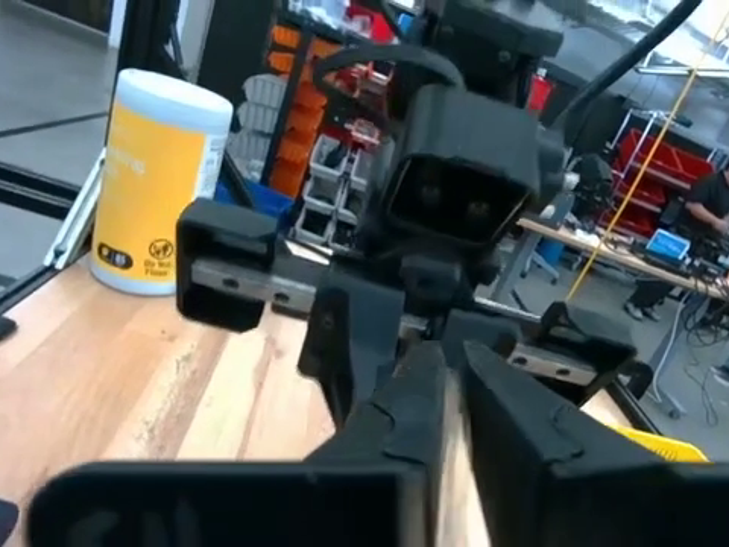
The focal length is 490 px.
<question>Give me the depth of the yellow container at pixel 157,181. Answer in inches. A rough figure will do. Reply in plain English.</question>
<answer>It's roughly 19 inches from the lens.</answer>
<question>How far from the yellow container at pixel 157,181 is the point at 76,173, in inches? A rough figure will do. Reply in plain English.</question>
<answer>They're about 107 inches apart.</answer>
<question>depth check: the point at 441,198 beyond the point at 512,426?</question>
<answer>yes</answer>
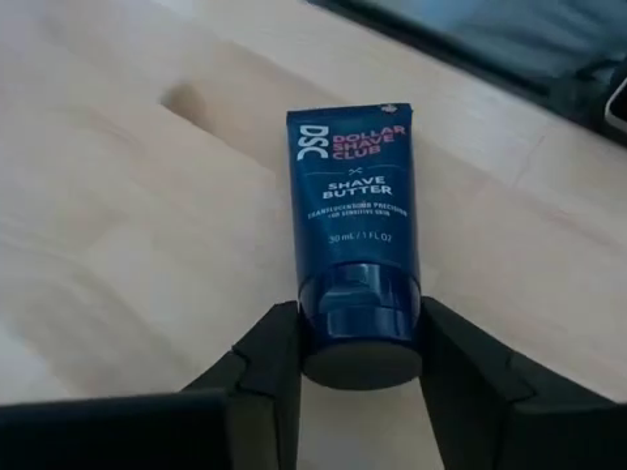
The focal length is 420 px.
<question>Give me the depth of the point at 82,169. Answer in inches. A rough figure will do. Reply in plain English.</question>
<answer>It's roughly 6 inches from the lens.</answer>
<question>How far from the navy tube at pixel 354,223 is the point at 82,169, in inches? A rough figure will do. Reply in plain English.</question>
<answer>They're about 4 inches apart.</answer>
<question>depth check: the navy tube at pixel 354,223 beyond the point at 554,136?</question>
<answer>no</answer>
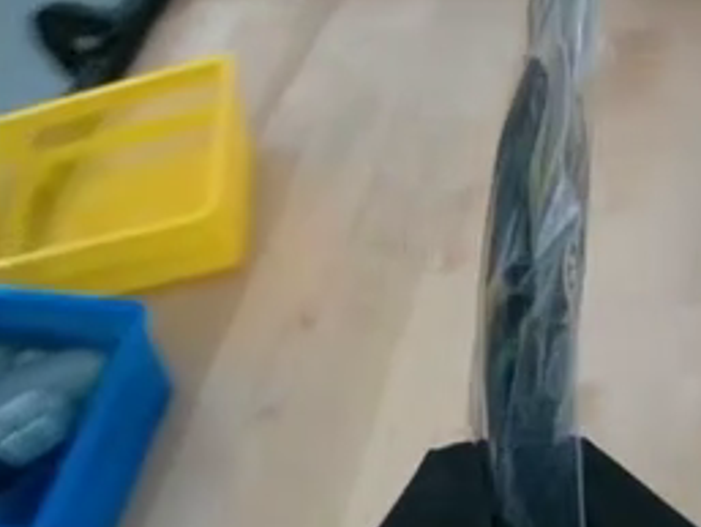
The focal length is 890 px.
<question>Give me the depth of the point at 282,435. Answer in inches. A rough figure will do. Reply in plain English.</question>
<answer>It's roughly 16 inches from the lens.</answer>
<question>How far from the point at 113,476 is the pouch at pixel 538,484, in inches? A rough figure will do. Reply in plain English.</question>
<answer>They're about 13 inches apart.</answer>
<question>depth check: the point at 459,369 beyond the pouch at pixel 538,484?</question>
<answer>yes</answer>
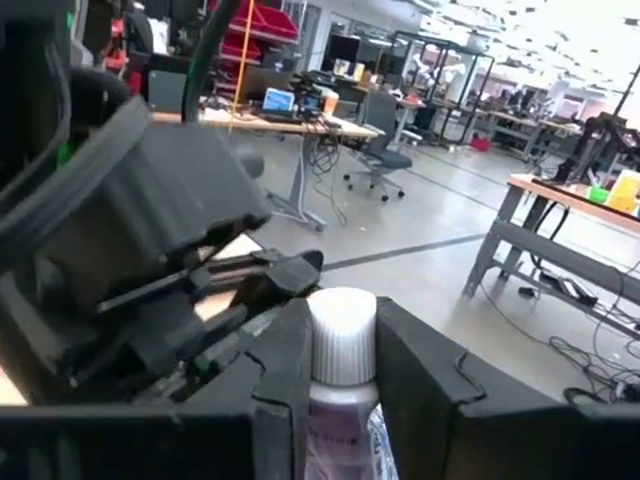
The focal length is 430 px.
<question>Give me the depth of the cap at pixel 342,332. Answer in inches. A rough figure will do. Reply in plain English.</question>
<answer>It's roughly 4 inches from the lens.</answer>
<question>How far from the point at 151,340 is the cap at pixel 342,332, in inches? A rough figure will do. Reply in plain English.</question>
<answer>They're about 3 inches apart.</answer>
<question>depth check: the point at 503,19 beyond the point at 612,290?</question>
<answer>yes</answer>
